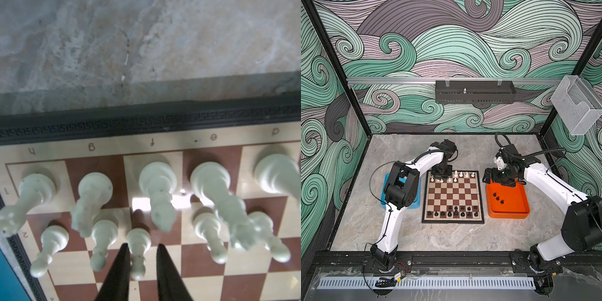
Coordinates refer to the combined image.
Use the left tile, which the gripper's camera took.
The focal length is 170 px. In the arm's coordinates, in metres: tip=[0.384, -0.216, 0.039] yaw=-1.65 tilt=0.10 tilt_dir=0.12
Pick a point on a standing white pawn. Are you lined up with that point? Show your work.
Standing white pawn: pixel (138, 248)
Where the gripper would land: (140, 252)
Error right in the picture ≈ -0.001 m
Error up in the picture ≈ -0.001 m
Picture right, in the arm's axes = (cos(yaw), sin(yaw)) = (cos(-1.65), sin(-1.65)) = (-0.079, -0.997)
Picture up, in the arm's axes = (-sin(yaw), cos(yaw)) = (0.997, -0.079)
Move = error right * picture right + error up * picture up = -0.001 * (-0.079, -0.997) + (-0.001) * (0.997, -0.079) = (-0.001, 0.001) m
Goal = tip + move = (0.384, -0.216) + (-0.001, 0.001) = (0.383, -0.215) m
Length of the move = sqrt((-0.001)^2 + 0.001^2) = 0.001 m
Lined up (within 0.02 m)? 0.001 < 0.02, so yes
